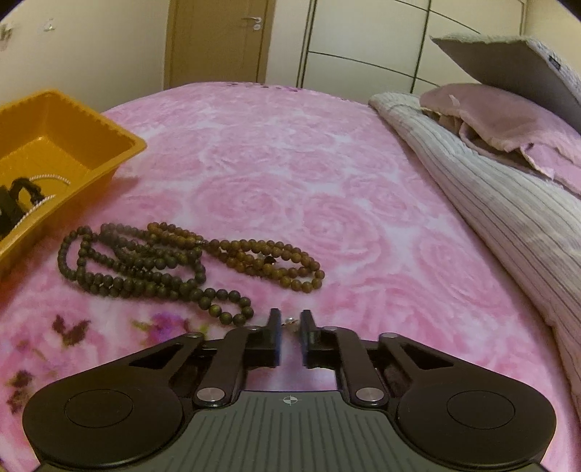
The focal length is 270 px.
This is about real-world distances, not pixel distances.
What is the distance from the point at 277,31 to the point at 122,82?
117.0cm

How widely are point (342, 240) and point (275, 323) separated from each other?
157mm

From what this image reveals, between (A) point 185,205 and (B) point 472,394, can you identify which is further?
(A) point 185,205

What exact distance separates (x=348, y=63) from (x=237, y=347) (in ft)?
7.117

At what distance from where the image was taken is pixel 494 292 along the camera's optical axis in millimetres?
215

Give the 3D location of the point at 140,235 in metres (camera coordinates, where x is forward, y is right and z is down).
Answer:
(0.195, -0.121, -0.013)

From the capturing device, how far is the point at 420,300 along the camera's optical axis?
195 millimetres

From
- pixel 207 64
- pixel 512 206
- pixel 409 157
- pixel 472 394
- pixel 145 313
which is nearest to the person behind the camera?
pixel 472 394

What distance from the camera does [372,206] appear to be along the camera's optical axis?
315 mm

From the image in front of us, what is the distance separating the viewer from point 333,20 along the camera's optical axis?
142.6 cm

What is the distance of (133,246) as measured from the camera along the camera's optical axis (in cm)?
17.8

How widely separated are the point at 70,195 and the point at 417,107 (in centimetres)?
82.4

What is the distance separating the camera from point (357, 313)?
6.97 inches

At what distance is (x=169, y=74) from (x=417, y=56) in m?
1.991

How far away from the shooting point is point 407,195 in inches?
14.18

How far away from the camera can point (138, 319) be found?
14.1 centimetres

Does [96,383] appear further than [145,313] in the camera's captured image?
No

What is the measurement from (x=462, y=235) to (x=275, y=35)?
6.618 ft

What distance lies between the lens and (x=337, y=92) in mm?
1805

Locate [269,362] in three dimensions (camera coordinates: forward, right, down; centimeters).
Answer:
(9.0, -0.7, 3.9)

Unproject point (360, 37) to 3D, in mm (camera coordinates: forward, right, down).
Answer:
(1487, 519, -1571)

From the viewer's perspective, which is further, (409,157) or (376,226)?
(409,157)

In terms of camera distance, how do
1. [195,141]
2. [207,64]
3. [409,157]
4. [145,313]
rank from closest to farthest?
[145,313] < [195,141] < [409,157] < [207,64]
